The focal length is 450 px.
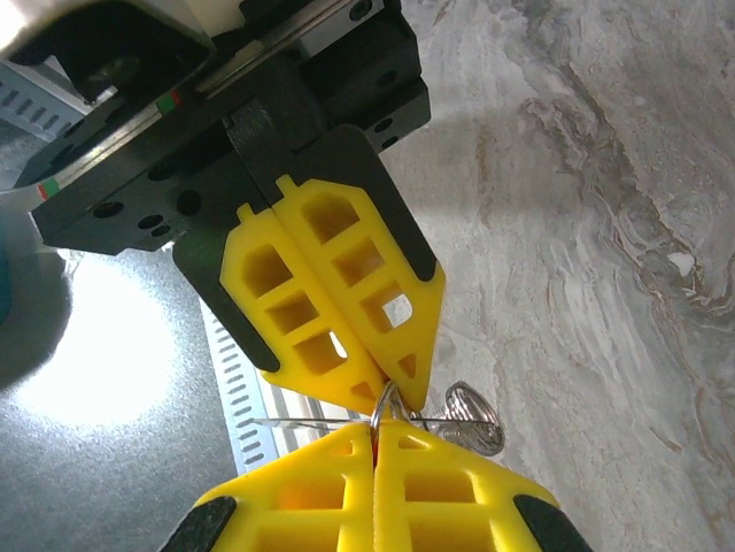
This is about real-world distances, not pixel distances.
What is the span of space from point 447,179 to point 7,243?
0.554m

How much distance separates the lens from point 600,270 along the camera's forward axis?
38.8 cm

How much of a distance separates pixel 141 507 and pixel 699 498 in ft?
1.456

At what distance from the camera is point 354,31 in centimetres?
11.8

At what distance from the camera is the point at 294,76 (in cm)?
10.0

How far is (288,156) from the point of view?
3.95 inches

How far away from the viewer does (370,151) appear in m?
0.101

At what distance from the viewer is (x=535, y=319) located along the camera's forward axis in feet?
1.259

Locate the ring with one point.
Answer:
(387, 403)

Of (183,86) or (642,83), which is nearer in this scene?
(183,86)

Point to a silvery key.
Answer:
(471,418)

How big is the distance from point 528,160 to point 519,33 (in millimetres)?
180

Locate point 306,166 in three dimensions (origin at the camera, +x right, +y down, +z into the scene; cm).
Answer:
(-1.4, -2.5, 10.1)

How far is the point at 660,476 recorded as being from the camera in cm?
31.9

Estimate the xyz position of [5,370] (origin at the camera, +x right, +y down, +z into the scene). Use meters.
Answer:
(-0.401, 0.104, 0.489)

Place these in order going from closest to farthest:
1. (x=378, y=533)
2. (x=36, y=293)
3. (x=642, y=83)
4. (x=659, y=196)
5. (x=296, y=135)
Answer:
(x=378, y=533) → (x=296, y=135) → (x=659, y=196) → (x=642, y=83) → (x=36, y=293)

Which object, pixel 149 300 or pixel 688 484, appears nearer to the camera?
pixel 688 484

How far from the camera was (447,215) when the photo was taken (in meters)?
0.443

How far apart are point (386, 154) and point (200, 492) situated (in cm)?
37.7
